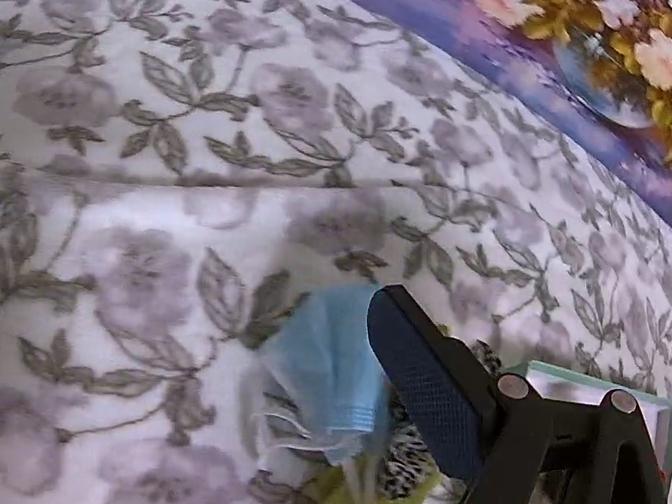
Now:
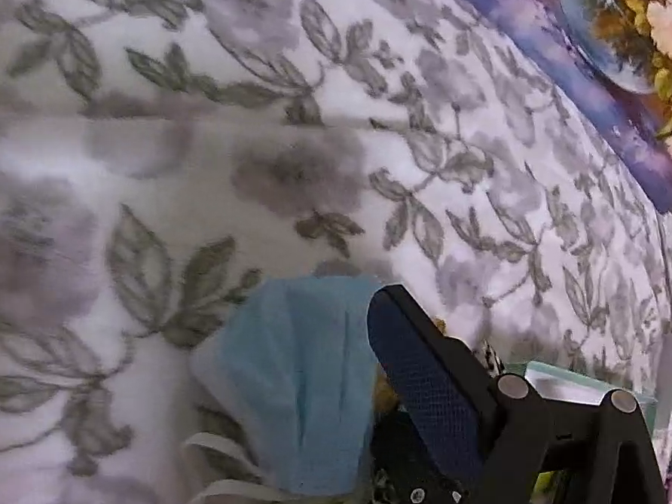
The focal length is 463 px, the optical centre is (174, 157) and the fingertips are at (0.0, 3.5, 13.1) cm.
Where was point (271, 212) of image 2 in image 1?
[315, 252]
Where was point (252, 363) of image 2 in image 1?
[301, 349]
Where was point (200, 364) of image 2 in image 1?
[265, 358]
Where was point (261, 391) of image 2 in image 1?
[307, 369]
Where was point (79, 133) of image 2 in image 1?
[174, 197]
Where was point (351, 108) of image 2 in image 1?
[376, 173]
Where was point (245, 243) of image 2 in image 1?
[297, 274]
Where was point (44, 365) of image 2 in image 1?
[152, 361]
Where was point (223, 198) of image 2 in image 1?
[279, 242]
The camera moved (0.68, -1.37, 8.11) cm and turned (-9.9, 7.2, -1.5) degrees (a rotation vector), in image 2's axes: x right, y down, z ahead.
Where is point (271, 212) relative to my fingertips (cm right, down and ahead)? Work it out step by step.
Match in image 1: (315, 252)
Lens distortion: too large to triangulate
Depth ≈ 21.1 cm
Right of the camera = (x - centre x) * depth / focal length = (271 - 174) * 21.1 / 463 = 4.4 cm
Down from the camera = (y - centre y) * depth / focal length = (212 - 157) * 21.1 / 463 = 2.5 cm
From the fingertips = (right, down, depth) - fingertips = (4.4, 2.5, 21.1) - (0.0, 3.5, 13.1) = (4.4, -1.0, 8.0) cm
Between the fingers? no
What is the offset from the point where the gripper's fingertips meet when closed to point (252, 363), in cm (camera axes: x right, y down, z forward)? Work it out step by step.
Match in image 1: (301, 349)
Lens distortion: noticeable, but triangulation still works here
With the camera's turn undone = (301, 349) rotated by (9.9, -7.2, 1.5) degrees = (231, 259)
Disparity in y = 259 - 363 = -104 px
Pixels from centre = 259 - 157 = 102 px
Depth = (focal length * move down - pixels from centre * move ahead) / disparity = (463 * (-1.37) - 102 * 8.11) / (-104) = (-634.31 - 827.22) / (-104) = -1461.53 / (-104) = 14.1 cm
Right of the camera ≈ 2.6 cm
Down from the camera ≈ 6.8 cm
From the fingertips = (right, down, depth) - fingertips = (2.6, 6.8, 14.1) - (0.0, 3.5, 13.1) = (2.6, 3.3, 1.0) cm
Between the fingers? no
